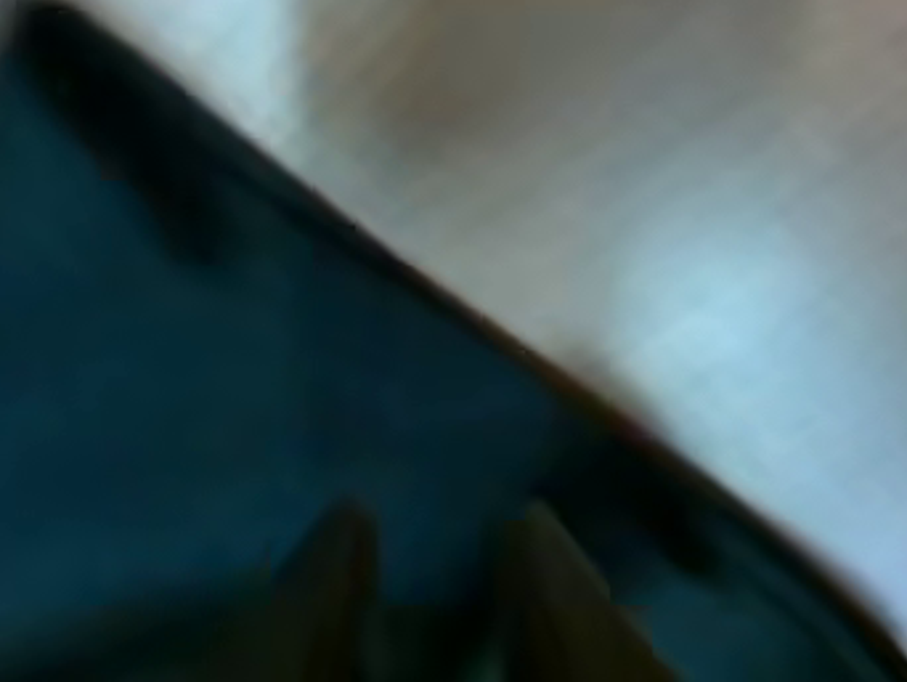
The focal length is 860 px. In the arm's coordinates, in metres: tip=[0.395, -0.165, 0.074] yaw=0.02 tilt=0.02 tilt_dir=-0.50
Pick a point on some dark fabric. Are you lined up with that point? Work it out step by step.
Dark fabric: pixel (43, 420)
Spot straight below the gripper: (428, 237)
Offset right in the picture ≈ -0.084 m
Offset up in the picture ≈ -0.044 m
Picture right, in the arm's axes = (cos(yaw), sin(yaw)) = (cos(0.02), sin(0.02)) = (1.000, 0.020)
Picture up, in the arm's axes = (-sin(yaw), cos(yaw)) = (-0.020, 1.000)
Move = offset right × picture right + offset up × picture up = -0.084 × (1.000, 0.020) + (-0.044) × (-0.020, 1.000) = (-0.083, -0.046) m
New position = tip + move = (0.395, -0.165) + (-0.083, -0.046) = (0.312, -0.211) m
Length of the move = √((-0.083)² + (-0.046)²) = 0.095 m
Lined up (within 0.02 m)? 0.095 ≥ 0.02, so no
